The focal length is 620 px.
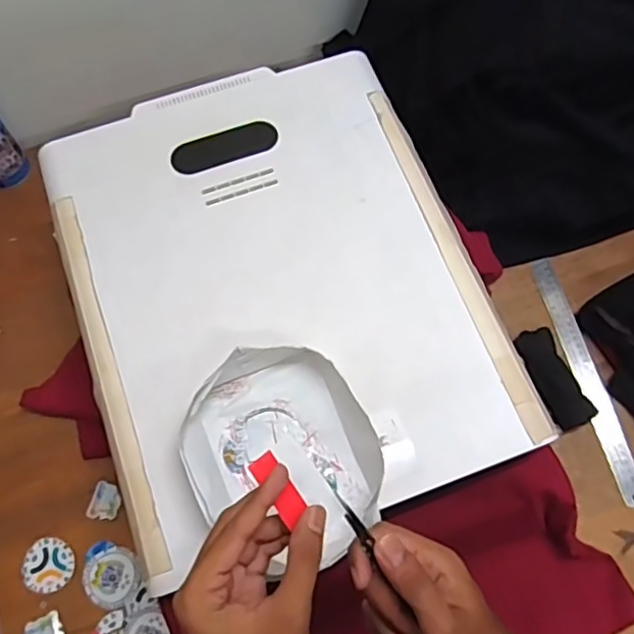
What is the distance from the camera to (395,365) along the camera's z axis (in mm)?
608

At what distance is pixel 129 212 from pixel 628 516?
0.66 meters

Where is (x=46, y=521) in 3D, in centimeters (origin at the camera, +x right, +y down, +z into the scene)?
(-31.1, 23.5, 70.8)

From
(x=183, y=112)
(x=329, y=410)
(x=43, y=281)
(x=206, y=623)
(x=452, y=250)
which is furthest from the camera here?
(x=43, y=281)

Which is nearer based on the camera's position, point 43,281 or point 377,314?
point 377,314

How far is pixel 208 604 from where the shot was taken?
35.4 centimetres

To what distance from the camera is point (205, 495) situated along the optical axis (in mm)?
517

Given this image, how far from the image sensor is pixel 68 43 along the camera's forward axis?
81.5cm

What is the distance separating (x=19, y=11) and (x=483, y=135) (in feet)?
1.93

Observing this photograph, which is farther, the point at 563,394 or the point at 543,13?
the point at 563,394

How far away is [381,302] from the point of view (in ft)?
2.08

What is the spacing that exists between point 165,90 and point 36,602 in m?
0.69

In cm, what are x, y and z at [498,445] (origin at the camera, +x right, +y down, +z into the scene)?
(17.0, 12.1, 57.7)

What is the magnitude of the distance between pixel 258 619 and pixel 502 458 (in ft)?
0.99

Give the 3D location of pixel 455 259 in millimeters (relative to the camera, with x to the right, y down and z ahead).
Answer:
(144, -60, 643)

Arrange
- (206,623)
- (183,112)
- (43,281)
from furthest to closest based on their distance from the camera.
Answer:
(43,281)
(183,112)
(206,623)

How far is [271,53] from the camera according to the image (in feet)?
2.99

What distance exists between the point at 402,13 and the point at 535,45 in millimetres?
194

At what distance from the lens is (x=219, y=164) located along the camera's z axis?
27.24 inches

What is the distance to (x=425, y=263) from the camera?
643 millimetres

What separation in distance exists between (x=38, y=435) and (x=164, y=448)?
0.802ft

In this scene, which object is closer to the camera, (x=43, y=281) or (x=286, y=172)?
(x=286, y=172)

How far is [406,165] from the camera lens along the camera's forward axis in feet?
2.24
